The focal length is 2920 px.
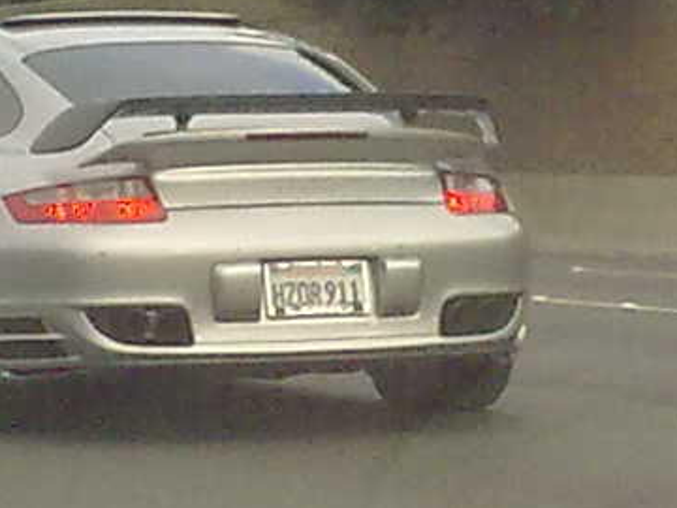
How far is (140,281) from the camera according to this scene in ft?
32.6

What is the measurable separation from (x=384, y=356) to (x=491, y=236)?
65 centimetres

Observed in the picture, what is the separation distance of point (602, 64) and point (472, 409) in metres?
19.1

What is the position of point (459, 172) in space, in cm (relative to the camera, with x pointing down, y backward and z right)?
(-30, -1056, 44)

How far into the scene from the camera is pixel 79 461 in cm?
988

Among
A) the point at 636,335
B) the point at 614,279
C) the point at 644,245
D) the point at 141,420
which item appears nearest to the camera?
the point at 141,420

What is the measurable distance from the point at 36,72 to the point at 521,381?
2.74 metres

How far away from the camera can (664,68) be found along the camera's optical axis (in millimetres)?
28919

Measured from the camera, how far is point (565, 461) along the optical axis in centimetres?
970

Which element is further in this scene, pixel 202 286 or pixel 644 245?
pixel 644 245

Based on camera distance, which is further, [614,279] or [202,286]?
[614,279]

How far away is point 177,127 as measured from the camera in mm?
10124

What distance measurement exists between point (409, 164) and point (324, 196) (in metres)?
0.41

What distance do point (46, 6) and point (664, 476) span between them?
109 ft

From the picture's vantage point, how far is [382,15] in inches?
1257

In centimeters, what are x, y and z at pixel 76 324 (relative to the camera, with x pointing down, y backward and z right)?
(24, -1002, -90)

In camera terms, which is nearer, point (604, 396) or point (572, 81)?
point (604, 396)

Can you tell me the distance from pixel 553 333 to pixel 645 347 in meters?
1.00

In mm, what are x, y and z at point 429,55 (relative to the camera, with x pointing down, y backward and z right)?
(-2256, -33220, 1037)

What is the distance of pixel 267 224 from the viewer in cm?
1006

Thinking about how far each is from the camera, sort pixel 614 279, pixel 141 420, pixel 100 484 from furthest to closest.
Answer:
pixel 614 279 → pixel 141 420 → pixel 100 484

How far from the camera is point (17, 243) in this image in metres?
10.1

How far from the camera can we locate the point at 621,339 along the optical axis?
15.0 metres
